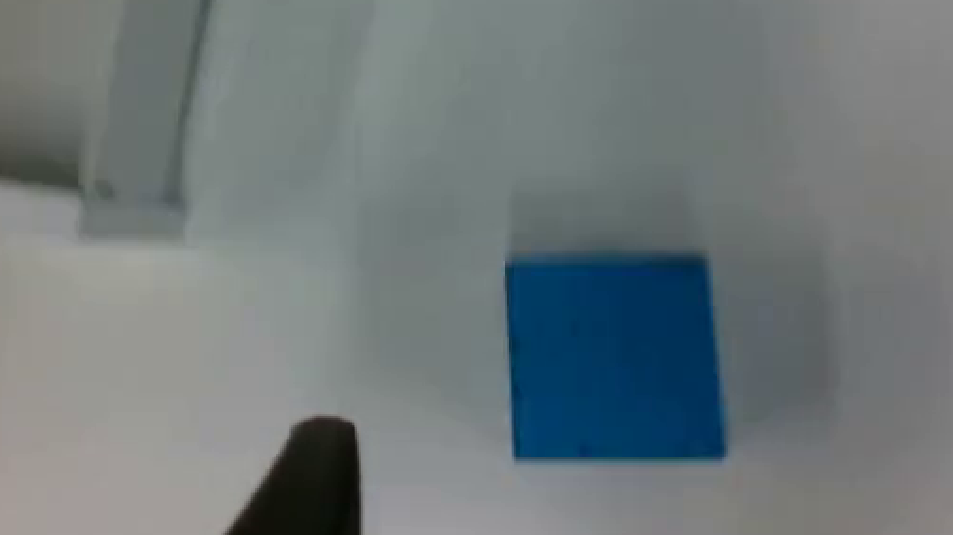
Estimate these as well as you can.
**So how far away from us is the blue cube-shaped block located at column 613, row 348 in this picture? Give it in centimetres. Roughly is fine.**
approx. 27 centimetres

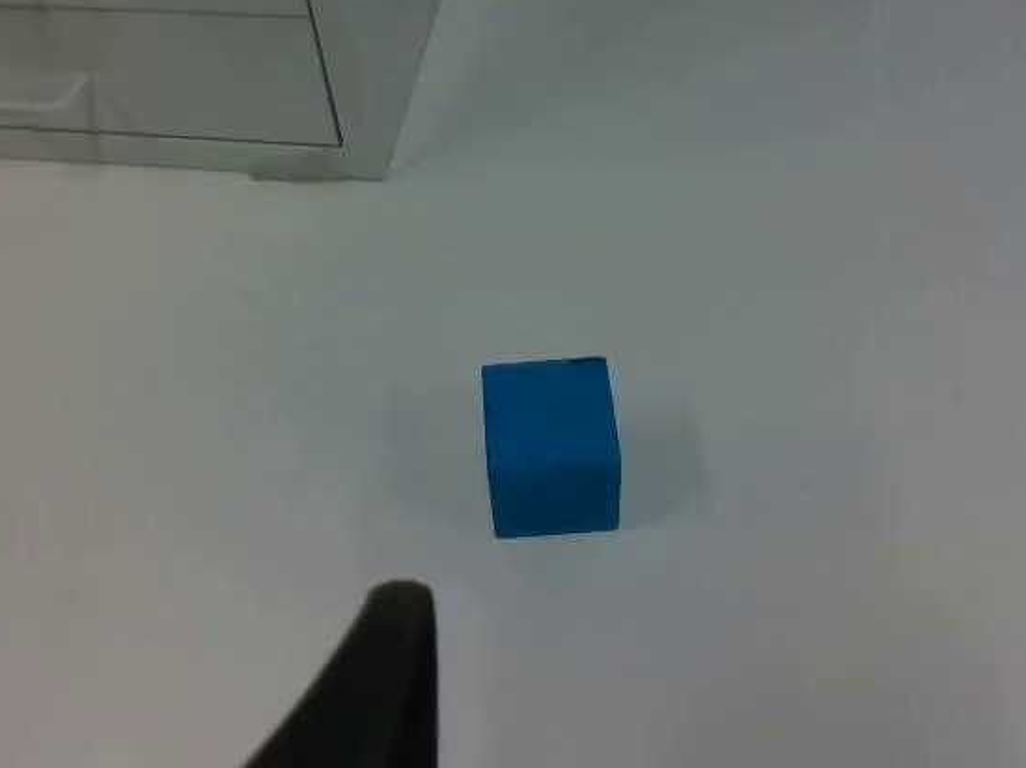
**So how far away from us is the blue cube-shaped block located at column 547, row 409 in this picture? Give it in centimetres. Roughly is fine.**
approx. 42 centimetres

